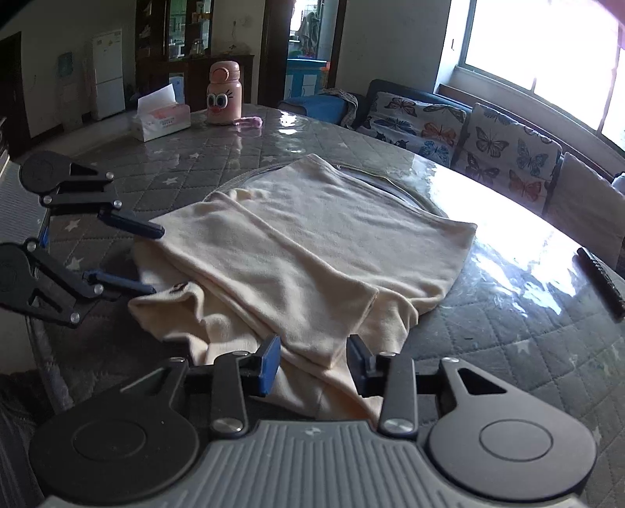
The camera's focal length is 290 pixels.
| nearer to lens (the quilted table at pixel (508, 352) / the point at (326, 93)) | The quilted table at pixel (508, 352). |
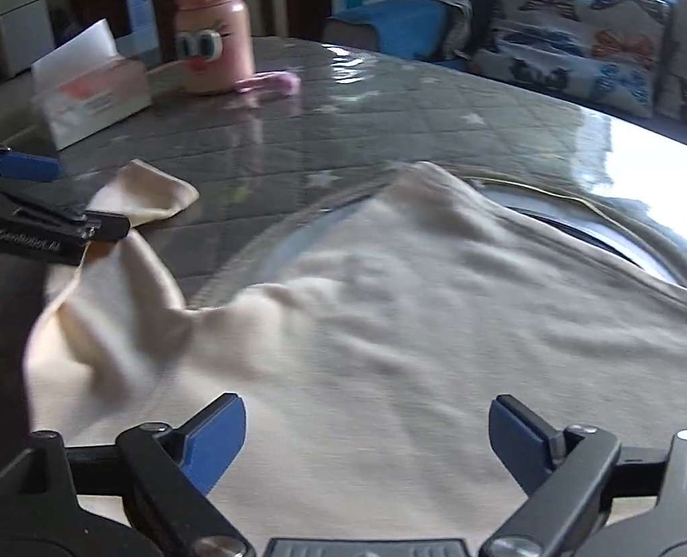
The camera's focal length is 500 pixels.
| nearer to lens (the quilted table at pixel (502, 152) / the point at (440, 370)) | The point at (440, 370). |
